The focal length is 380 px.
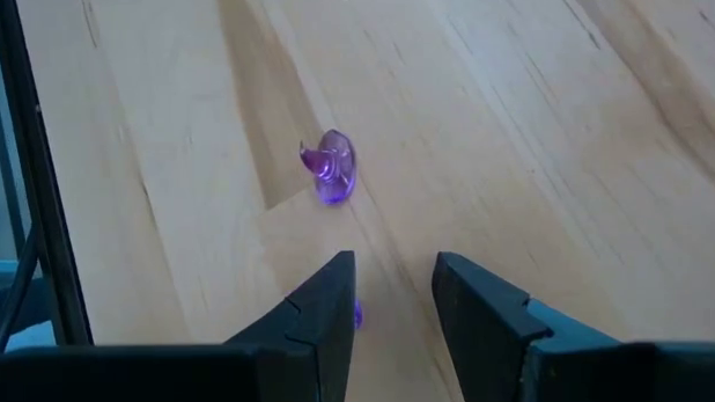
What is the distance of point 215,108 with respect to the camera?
0.145 meters

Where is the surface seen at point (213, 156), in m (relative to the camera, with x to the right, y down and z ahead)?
(-0.055, -0.017, 0.144)

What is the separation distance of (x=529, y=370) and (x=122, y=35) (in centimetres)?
20.1

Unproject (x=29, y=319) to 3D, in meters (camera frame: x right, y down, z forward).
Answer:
(-0.148, 0.053, 0.171)

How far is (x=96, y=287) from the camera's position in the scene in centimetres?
16.1

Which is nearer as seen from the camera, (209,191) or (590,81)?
(590,81)

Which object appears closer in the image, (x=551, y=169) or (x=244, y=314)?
(x=551, y=169)

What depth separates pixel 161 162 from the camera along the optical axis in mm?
153

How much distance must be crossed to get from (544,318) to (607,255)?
0.136 ft

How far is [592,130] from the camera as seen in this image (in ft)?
0.319

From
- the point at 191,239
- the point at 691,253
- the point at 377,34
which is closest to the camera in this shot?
the point at 691,253

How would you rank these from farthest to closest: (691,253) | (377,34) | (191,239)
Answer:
(191,239) → (377,34) → (691,253)

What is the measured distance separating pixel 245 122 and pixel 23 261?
13.1 centimetres

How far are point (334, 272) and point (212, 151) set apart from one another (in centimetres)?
8.3

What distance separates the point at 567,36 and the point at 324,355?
0.103 meters

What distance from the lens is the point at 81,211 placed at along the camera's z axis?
0.554 feet

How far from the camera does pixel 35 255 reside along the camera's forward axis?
0.177 metres

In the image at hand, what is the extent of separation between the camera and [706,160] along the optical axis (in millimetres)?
88

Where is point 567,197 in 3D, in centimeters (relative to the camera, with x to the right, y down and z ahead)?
(5.6, -0.1, 9.8)

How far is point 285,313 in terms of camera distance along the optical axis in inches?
2.69

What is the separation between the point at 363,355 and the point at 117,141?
138mm

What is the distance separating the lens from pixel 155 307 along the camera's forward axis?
0.148m

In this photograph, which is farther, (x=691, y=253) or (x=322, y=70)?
(x=322, y=70)
